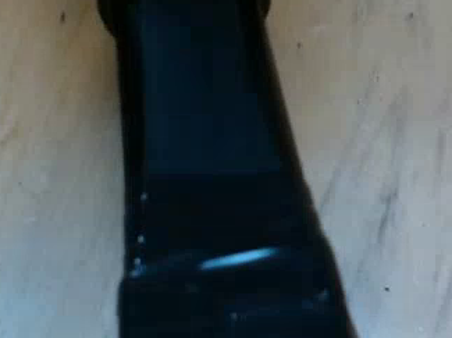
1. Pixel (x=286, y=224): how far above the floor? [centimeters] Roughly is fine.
It's 11 centimetres up.
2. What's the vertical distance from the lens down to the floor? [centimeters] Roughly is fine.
The camera is at 23 centimetres.
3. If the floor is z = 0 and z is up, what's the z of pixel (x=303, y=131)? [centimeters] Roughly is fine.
Its height is 0 centimetres.
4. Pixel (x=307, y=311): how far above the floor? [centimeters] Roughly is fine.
Its height is 12 centimetres.
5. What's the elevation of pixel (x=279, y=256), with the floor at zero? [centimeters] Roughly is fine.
It's 11 centimetres up.
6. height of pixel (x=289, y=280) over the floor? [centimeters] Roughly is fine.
It's 12 centimetres up.
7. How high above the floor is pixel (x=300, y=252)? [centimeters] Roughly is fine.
It's 11 centimetres up.
